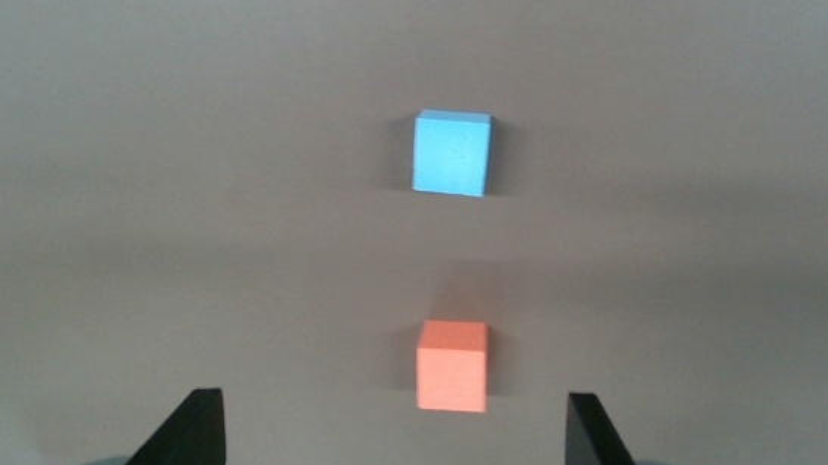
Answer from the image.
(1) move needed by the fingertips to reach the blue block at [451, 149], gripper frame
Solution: Right 0.9 inches / up 2.3 inches / forward 12.9 inches.
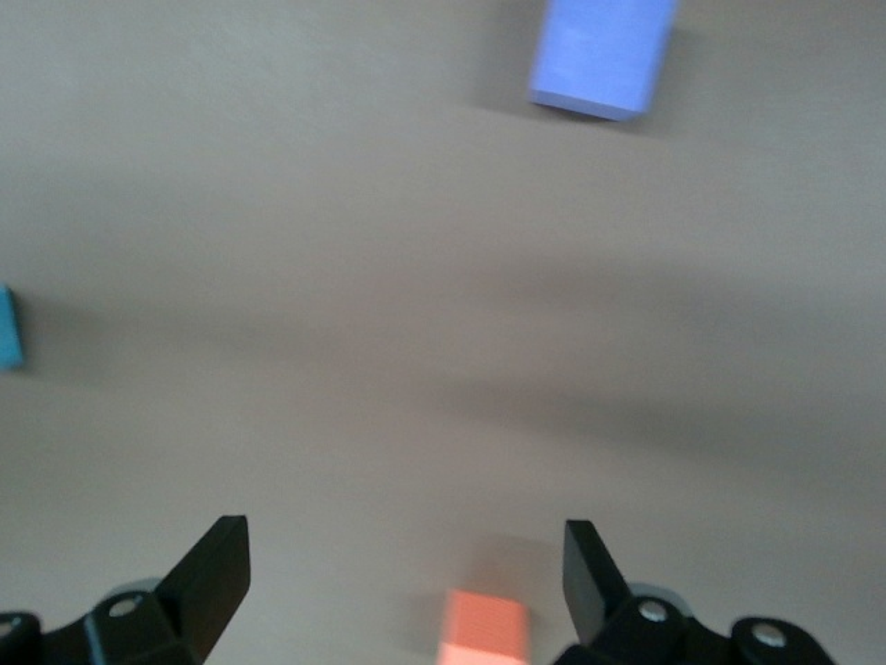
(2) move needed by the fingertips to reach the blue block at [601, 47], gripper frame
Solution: Right 3.6 inches / up 7.6 inches / forward 5.3 inches.
